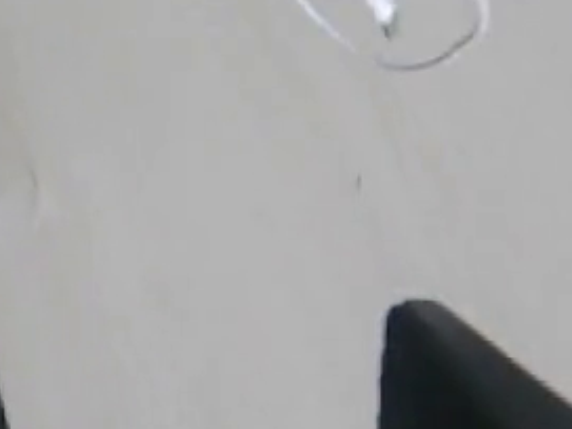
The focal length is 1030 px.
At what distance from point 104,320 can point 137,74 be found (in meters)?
0.120

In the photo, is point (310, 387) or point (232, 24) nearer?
point (310, 387)

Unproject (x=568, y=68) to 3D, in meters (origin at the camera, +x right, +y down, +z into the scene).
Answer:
(0.118, -0.063, 0.457)

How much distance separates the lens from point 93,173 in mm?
475

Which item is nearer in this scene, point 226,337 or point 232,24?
point 226,337

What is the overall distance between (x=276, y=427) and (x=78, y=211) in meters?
0.131

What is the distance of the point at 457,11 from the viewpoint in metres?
0.474

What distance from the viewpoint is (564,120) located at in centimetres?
45.0

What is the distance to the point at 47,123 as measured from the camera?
1.603 ft

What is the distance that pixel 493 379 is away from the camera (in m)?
0.102

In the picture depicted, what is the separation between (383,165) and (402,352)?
34.3 cm

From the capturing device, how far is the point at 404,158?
0.455 metres

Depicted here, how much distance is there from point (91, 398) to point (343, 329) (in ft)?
0.357

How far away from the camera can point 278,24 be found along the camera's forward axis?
1.595 feet

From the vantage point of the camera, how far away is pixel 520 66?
0.461 metres

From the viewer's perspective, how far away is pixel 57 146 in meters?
0.483

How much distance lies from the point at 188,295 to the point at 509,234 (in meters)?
0.133

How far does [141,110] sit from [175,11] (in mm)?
55

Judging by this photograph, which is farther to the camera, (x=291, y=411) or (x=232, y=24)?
(x=232, y=24)

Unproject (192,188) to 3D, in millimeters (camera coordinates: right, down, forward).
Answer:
(-42, -11, 465)

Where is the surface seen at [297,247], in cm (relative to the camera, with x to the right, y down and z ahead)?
(0.5, 1.4, 44.8)
